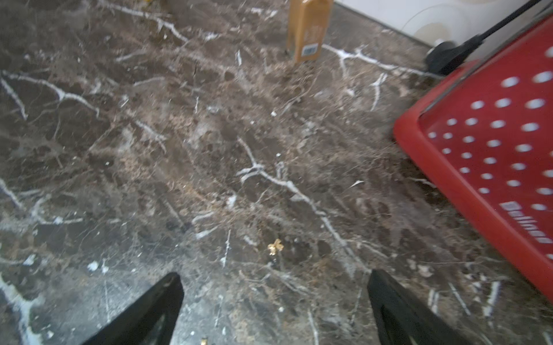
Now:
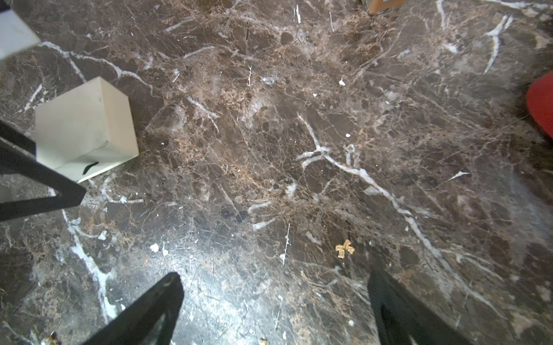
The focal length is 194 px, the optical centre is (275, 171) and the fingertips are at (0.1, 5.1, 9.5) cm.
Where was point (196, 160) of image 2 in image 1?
[142, 178]
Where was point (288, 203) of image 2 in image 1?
[228, 212]
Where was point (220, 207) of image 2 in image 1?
[165, 220]
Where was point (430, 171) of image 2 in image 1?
[338, 181]
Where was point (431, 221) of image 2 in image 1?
[339, 218]
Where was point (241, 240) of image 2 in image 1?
[184, 249]
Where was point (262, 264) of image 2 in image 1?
[204, 269]
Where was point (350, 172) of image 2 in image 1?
[280, 184]
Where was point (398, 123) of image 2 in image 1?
[315, 145]
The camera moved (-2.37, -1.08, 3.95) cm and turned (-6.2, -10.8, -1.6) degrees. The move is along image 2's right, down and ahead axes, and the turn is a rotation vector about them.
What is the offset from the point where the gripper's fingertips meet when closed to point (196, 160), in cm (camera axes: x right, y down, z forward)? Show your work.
Same point in image 1: (142, 178)
Lens distortion: small
Without the rotation = (142, 178) rotated by (6.2, 10.8, 1.6) degrees = (190, 154)
Disparity in x = 190 − 196 = -6 px, too small to triangulate
Depth by eye ≈ 21.2 cm
Right of the camera = (x − centre x) × depth / focal length = (196 − 275) × 21.2 / 194 = -8.6 cm
Down from the camera = (y − centre y) × depth / focal length = (160 − 171) × 21.2 / 194 = -1.2 cm
From the fingertips = (right, down, depth) − fingertips = (-8.6, -1.2, 21.2) − (0.1, 5.1, 9.5) = (-8.7, -6.3, 11.7) cm
Between the fingers? no
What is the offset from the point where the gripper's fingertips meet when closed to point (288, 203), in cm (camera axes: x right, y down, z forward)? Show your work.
Same point in image 1: (228, 212)
Lens distortion: small
Without the rotation = (228, 212) rotated by (6.2, 10.8, 1.6) degrees = (265, 189)
Disparity in x = 265 − 288 = -23 px
Pixels from centre = 265 − 275 = -10 px
Depth = (focal length × move right − pixels from centre × move ahead) / disparity = (194 × (-2.37) − (-10) × 3.95) / (-23) = (-459.78 − (-39.5)) / (-23) = -420.28 / (-23) = 18.3 cm
Right of the camera ≈ 1.2 cm
Down from the camera ≈ 2.8 cm
From the fingertips = (right, down, depth) − fingertips = (1.2, 2.8, 18.3) − (0.1, 5.1, 9.5) = (1.1, -2.3, 8.8) cm
Between the fingers? no
